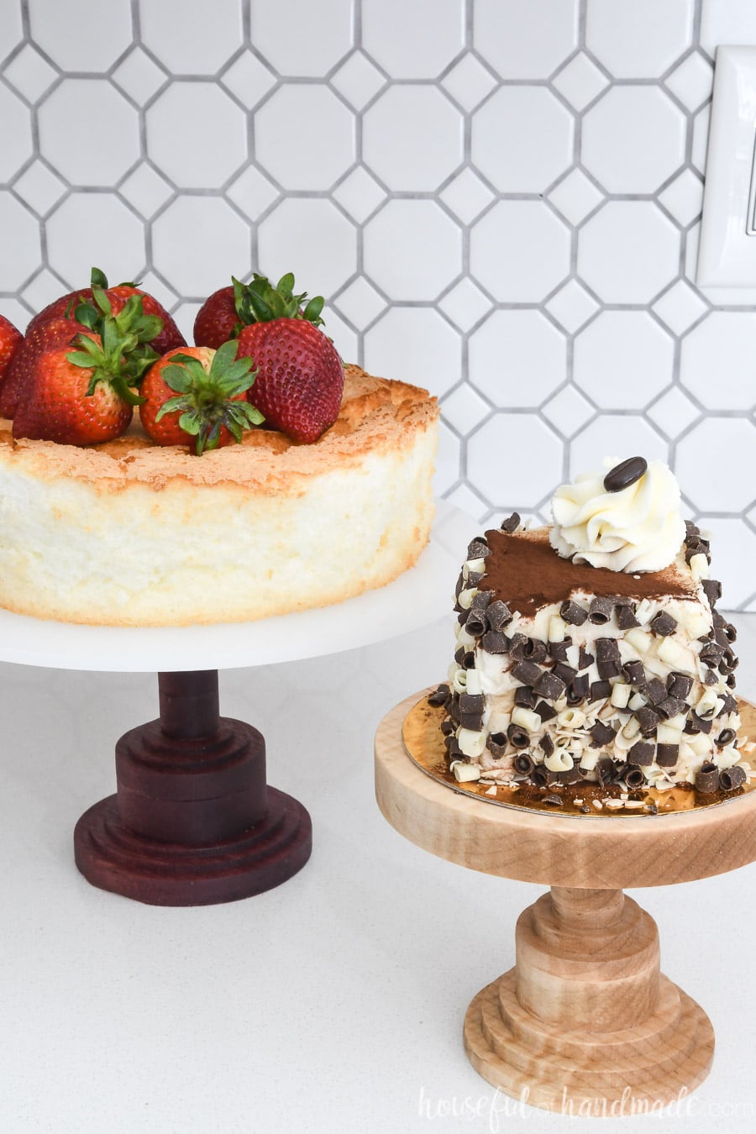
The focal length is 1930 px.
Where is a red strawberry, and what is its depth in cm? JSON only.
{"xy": [250, 308], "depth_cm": 78.1}
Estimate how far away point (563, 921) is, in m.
0.64
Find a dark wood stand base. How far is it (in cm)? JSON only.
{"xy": [191, 809], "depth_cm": 77.7}
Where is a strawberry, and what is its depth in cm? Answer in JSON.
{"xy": [81, 391], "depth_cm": 70.7}
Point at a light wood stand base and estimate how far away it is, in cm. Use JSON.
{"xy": [588, 1011], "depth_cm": 64.2}
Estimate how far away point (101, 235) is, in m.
1.03
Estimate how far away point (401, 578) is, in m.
0.75
